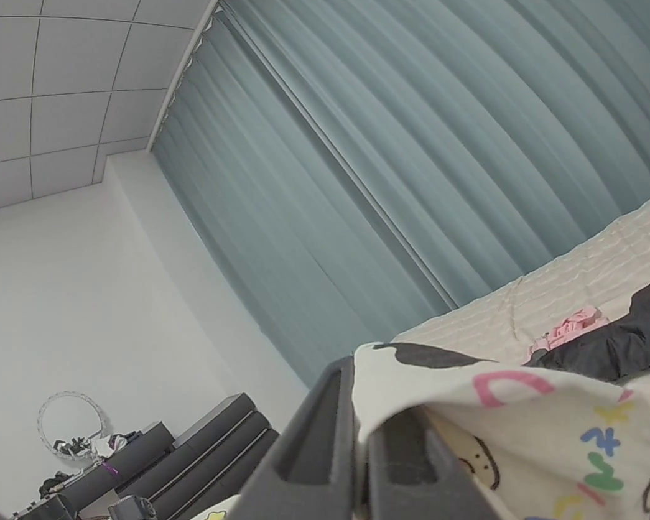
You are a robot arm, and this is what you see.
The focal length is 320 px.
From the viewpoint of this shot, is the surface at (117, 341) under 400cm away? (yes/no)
Yes
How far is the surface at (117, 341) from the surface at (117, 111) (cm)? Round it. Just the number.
185
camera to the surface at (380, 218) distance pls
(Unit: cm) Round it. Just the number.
177
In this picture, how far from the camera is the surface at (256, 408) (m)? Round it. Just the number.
2.49
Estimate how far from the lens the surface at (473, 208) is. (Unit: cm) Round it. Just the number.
146
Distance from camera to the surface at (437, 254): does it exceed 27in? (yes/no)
Yes
